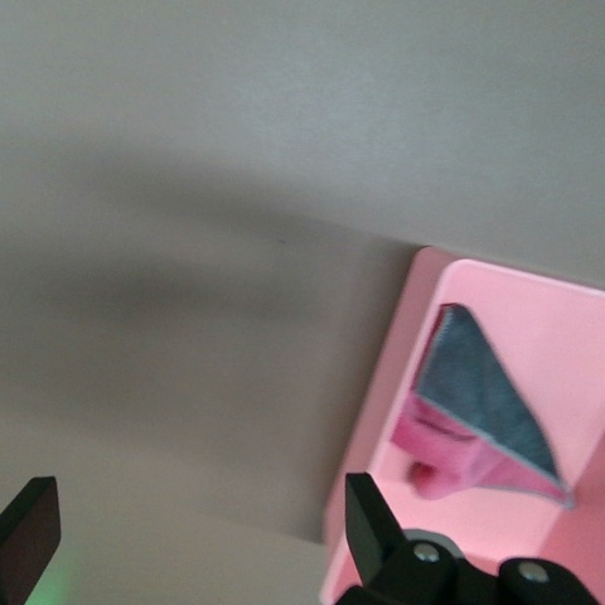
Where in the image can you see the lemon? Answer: not in view
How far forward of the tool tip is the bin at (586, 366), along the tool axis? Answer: 27.7 cm
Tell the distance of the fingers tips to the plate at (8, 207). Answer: not visible
